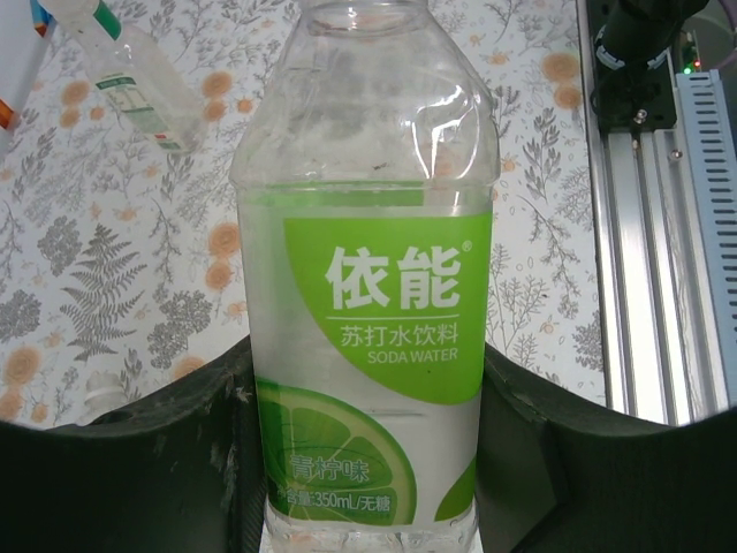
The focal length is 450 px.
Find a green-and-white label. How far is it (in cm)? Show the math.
Pixel: (121, 89)
Edges: (108, 76), (181, 149)
Size in pixels = √((181 − 108)² + (149 − 76)²) = 103 px
Actual size ≈ 10.6 cm
Distance = focal length × actual size / size in pixels = 450 × 10.6 / 103 = 46.3 cm
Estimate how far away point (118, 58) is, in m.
0.407
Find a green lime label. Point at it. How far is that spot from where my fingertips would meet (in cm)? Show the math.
Where the fingertips would meet: at (367, 334), depth ≈ 14.9 cm
Green lime label: at (393, 288), depth ≈ 8.7 cm
Forward = object depth − fingertip depth = 8.7 − 14.9 = -6.2 cm
Right of the fingertips ≈ 0.4 cm
Down from the fingertips ≈ -1.7 cm
Total distance = √(forward² + right² + down²) = √((-6.2)² + 0.4² + (-1.7)²) = 6.4 cm
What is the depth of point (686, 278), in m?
0.399
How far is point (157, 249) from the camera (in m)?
0.493
